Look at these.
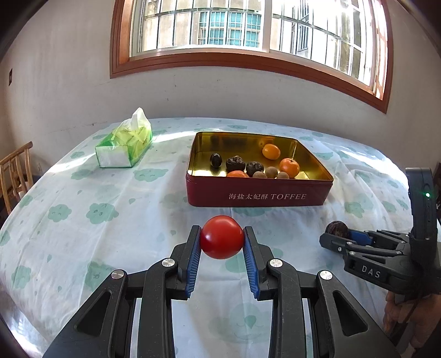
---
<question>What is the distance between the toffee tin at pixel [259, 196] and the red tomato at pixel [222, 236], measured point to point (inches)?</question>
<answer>5.6</answer>
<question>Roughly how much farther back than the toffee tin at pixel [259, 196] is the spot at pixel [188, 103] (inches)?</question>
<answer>18.1</answer>
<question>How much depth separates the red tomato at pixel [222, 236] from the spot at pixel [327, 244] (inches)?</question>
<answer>2.6</answer>
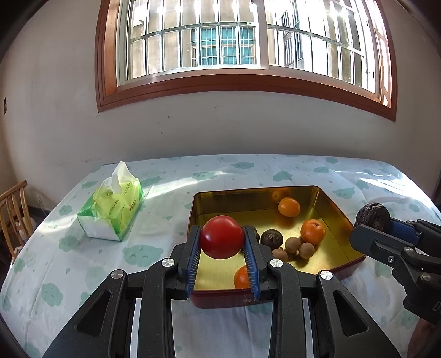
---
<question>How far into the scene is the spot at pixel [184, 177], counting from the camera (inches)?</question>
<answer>17.3</answer>
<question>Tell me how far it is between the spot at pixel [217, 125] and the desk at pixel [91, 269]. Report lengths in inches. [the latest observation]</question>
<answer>23.9</answer>
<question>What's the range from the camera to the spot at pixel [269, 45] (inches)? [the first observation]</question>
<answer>22.7</answer>
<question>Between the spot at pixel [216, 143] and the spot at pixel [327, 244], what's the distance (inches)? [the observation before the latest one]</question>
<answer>11.7</answer>
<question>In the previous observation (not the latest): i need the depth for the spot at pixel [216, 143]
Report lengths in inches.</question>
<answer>14.5</answer>
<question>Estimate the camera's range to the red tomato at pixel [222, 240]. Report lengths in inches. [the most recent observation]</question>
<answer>4.1</answer>
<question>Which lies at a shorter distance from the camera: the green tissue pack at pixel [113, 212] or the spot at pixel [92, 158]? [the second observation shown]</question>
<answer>green tissue pack at pixel [113, 212]</answer>
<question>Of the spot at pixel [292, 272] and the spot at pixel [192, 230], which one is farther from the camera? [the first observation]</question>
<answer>spot at pixel [192, 230]</answer>
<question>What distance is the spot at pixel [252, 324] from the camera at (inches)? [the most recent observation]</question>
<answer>5.5</answer>
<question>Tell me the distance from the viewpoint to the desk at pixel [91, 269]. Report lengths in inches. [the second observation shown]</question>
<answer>7.3</answer>
